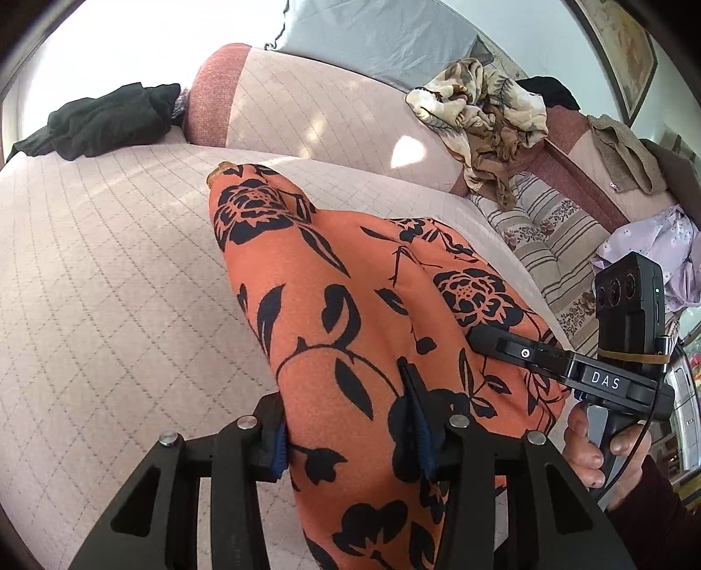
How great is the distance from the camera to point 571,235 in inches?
21.52

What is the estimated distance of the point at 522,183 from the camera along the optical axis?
697 millimetres

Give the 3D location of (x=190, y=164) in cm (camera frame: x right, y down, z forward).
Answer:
(-27.0, -23.2, 35.9)

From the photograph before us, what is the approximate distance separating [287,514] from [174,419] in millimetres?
105

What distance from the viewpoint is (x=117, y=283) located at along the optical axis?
0.620ft

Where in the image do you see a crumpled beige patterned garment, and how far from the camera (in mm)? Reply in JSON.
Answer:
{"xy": [486, 118], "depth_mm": 574}

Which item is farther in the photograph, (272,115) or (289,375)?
(272,115)

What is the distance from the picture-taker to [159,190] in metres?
0.295

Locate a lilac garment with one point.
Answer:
(657, 245)

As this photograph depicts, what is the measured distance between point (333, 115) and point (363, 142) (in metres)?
0.100

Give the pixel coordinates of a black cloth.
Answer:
(105, 122)

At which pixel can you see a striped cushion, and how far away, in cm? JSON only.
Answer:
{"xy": [552, 236], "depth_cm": 59.7}

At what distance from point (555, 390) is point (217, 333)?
30.6 cm

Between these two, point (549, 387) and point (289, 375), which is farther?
point (549, 387)

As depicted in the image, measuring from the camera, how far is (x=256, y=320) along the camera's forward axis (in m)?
0.105

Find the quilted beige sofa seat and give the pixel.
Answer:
[109,285]

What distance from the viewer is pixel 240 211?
0.132m

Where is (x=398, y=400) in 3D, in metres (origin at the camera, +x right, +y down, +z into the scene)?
(0.017, 0.034, 0.088)

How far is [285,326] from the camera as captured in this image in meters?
0.095

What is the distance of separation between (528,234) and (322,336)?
74.5cm

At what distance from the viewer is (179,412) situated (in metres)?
0.159

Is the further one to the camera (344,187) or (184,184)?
(344,187)
